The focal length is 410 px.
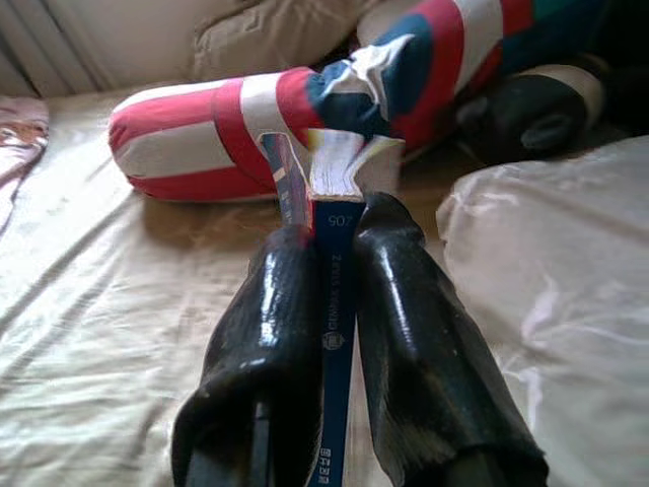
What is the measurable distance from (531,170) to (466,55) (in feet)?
0.707

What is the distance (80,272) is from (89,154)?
1.476ft

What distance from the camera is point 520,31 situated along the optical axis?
0.611m

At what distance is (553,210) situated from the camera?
47.4cm

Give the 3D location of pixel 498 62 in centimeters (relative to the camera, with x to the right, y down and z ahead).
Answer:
(27.9, -27.9, 62.5)

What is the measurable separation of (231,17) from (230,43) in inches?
3.71

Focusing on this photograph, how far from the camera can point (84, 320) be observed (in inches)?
23.53

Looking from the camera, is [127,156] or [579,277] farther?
[127,156]

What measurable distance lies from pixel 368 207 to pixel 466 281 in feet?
1.424

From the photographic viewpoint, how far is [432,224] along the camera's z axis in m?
0.628

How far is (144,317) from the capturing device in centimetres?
58.7

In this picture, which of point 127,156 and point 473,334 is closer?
point 473,334

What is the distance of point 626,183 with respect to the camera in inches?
18.99

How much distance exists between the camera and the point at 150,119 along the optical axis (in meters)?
0.679

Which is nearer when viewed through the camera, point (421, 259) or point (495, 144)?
point (421, 259)

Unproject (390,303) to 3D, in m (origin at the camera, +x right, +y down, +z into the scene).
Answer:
(0.011, 0.010, 0.063)

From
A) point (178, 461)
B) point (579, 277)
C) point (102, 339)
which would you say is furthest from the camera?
point (102, 339)

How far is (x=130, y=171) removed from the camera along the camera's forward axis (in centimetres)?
72.1

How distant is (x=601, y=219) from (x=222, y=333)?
1.666ft

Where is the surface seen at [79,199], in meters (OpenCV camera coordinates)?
(-0.508, -0.086, 0.847)

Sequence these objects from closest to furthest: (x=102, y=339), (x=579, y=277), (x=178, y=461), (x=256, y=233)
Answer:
(x=178, y=461) → (x=579, y=277) → (x=102, y=339) → (x=256, y=233)

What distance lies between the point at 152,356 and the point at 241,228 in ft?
0.857

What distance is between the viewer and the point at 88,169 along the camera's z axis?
3.076 feet
